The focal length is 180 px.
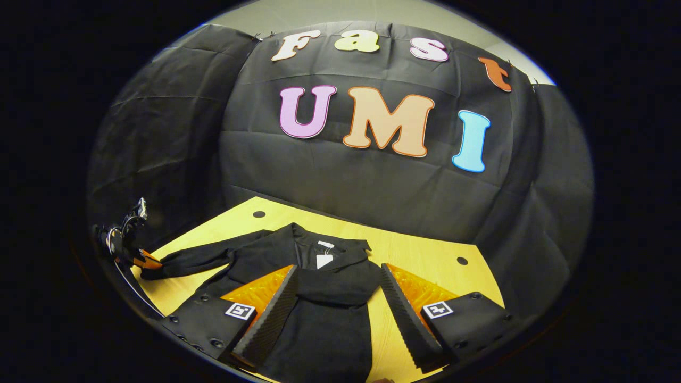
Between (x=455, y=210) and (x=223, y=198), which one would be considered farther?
(x=223, y=198)

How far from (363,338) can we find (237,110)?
3.979ft

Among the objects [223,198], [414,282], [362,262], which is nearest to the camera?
[414,282]

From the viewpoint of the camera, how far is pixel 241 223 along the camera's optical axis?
59.1 cm

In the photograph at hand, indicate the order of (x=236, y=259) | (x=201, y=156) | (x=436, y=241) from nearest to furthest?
(x=236, y=259)
(x=436, y=241)
(x=201, y=156)

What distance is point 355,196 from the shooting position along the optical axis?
0.754 meters

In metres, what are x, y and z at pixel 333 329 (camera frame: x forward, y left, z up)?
(0.270, 0.005, -0.275)

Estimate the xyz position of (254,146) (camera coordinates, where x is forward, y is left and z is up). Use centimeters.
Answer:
(80.2, 42.9, 37.1)

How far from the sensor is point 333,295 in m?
0.351

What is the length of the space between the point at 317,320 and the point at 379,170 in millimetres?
623

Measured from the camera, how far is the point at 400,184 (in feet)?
2.209

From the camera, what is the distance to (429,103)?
0.501 metres

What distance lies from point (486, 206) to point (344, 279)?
0.693m

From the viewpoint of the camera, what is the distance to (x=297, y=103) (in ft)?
2.172

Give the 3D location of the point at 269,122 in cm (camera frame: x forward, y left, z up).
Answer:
(72.6, 32.8, 48.1)

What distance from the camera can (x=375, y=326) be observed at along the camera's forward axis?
0.286 meters

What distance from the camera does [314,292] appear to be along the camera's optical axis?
1.158 ft

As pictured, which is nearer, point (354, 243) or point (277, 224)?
point (354, 243)

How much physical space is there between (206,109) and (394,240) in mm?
1243

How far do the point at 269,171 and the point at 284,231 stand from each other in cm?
44.7

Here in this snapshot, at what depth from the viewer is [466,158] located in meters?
0.536

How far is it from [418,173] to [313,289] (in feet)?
1.949

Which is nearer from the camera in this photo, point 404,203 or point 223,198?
point 404,203
